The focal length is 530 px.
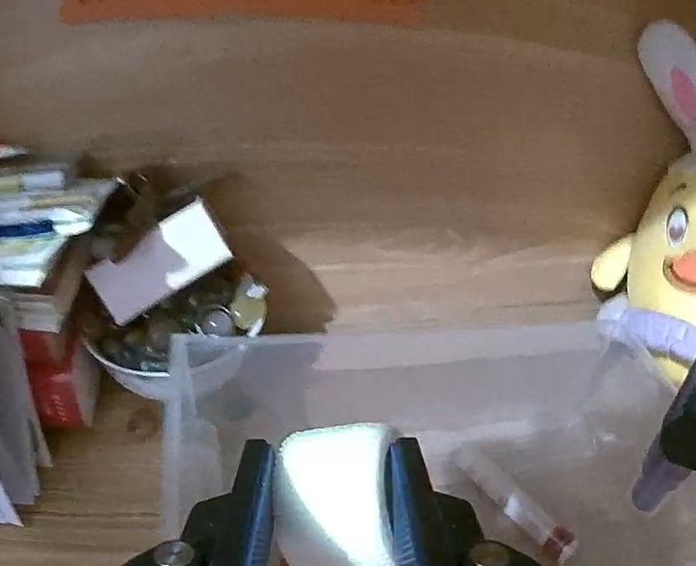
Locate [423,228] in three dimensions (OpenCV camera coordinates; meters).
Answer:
(0.053, -0.038, 0.368)

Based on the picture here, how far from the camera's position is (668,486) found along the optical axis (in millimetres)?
181

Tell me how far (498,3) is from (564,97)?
84 mm

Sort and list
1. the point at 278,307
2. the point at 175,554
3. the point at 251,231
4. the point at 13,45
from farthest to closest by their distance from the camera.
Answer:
the point at 278,307
the point at 251,231
the point at 13,45
the point at 175,554

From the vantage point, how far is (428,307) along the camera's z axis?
1.330ft

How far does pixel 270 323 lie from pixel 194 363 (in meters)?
0.135

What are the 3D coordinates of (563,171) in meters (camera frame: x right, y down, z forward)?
(0.160, -0.085, 0.365)

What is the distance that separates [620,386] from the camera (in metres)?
0.285

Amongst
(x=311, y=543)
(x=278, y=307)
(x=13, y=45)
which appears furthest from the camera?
(x=278, y=307)

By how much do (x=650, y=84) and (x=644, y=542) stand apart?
12.57 inches

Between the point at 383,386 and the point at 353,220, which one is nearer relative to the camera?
the point at 383,386

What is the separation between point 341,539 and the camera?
4.08 inches

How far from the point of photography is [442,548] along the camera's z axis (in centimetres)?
8.0

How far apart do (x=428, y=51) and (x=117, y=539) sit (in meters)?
0.324

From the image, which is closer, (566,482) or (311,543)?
(311,543)

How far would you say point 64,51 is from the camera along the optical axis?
24.9cm

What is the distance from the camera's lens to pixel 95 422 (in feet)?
0.921

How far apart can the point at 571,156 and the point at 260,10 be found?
0.240m

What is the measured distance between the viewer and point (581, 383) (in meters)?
0.314

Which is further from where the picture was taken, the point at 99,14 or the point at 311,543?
the point at 99,14

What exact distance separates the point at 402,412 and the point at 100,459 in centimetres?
17.5

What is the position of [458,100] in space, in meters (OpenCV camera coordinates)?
(0.071, -0.118, 0.321)

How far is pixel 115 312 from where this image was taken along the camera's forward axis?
256 millimetres
